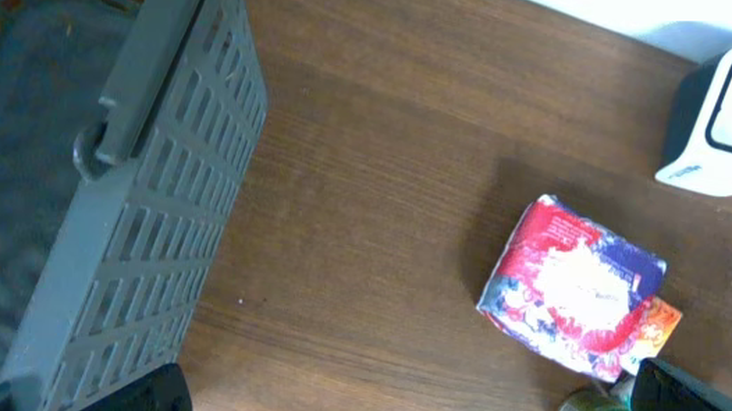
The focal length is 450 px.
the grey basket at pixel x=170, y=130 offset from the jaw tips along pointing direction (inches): 5.3
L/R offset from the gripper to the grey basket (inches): left by 4.5
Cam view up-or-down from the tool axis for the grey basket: up
